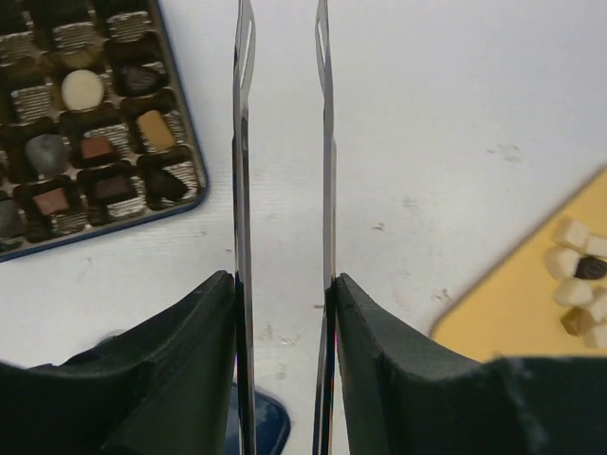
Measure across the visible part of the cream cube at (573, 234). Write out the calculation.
Actual size ≈ 3.2 cm
Opposite edges: (557, 228), (587, 239)
Apparent size = √((587 - 557)² + (239 - 228)²) = 32 px
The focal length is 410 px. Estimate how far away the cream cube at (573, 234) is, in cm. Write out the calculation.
Depth = focal length · actual size / apparent size = 410 · 3.2 / 32 = 41.0 cm
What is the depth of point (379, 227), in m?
0.388
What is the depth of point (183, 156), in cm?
33.0
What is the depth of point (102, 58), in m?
0.296
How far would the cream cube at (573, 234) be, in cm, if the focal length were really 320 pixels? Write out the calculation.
Depth = focal length · actual size / apparent size = 320 · 3.2 / 32 = 32.0 cm
